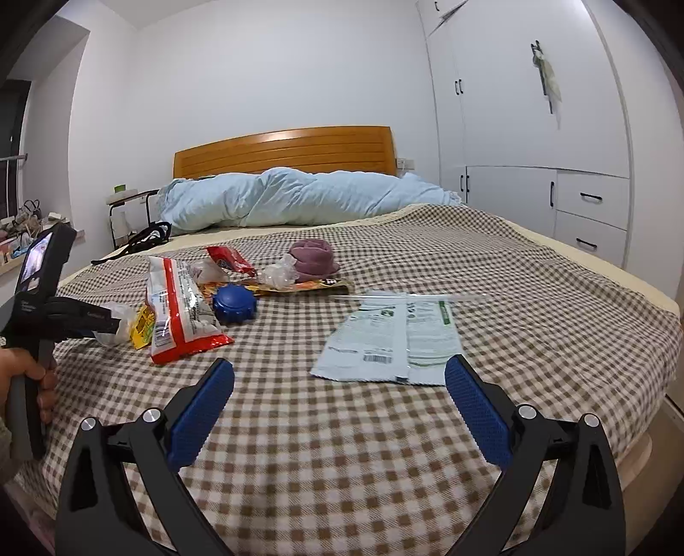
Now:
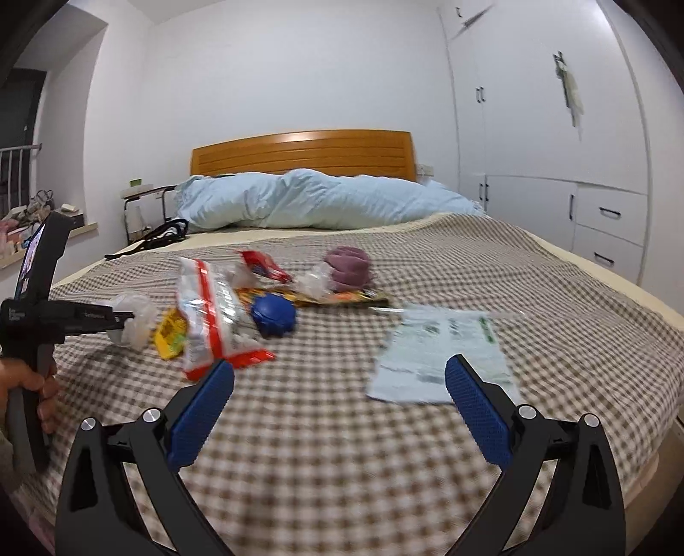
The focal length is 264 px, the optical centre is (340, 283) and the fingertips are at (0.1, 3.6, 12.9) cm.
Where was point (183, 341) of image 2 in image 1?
[152, 331]
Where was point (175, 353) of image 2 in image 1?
[147, 343]
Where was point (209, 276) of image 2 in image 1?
[174, 271]
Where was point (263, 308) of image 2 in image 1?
[226, 298]
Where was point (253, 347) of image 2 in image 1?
[213, 333]
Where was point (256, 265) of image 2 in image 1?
[222, 260]
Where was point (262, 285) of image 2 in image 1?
[230, 278]
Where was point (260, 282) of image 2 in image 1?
[229, 276]
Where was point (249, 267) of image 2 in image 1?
[216, 263]
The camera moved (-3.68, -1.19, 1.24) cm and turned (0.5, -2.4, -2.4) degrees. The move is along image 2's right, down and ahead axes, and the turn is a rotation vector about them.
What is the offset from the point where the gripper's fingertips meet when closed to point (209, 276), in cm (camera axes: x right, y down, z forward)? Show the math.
In image 1: (174, 271)
Lens distortion: too large to triangulate
Depth by eye ≈ 23.9 cm
Right of the camera ≈ -12.9 cm
Down from the camera ≈ -0.7 cm
From the fingertips = (right, down, depth) − fingertips = (-12.9, -0.7, 23.9) − (0.1, 3.6, 12.9) = (-13.0, -4.3, 11.0) cm
Would closing now pinch that exact spot? no
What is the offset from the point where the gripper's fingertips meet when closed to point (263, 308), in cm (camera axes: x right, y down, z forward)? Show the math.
In image 1: (226, 298)
Lens distortion: too large to triangulate
Depth by eye ≈ 26.4 cm
Right of the camera ≈ -7.9 cm
Down from the camera ≈ 2.6 cm
From the fingertips = (right, down, depth) − fingertips = (-7.9, 2.6, 26.4) − (0.1, 3.6, 12.9) = (-8.0, -1.0, 13.5) cm
Would closing now pinch that exact spot? no
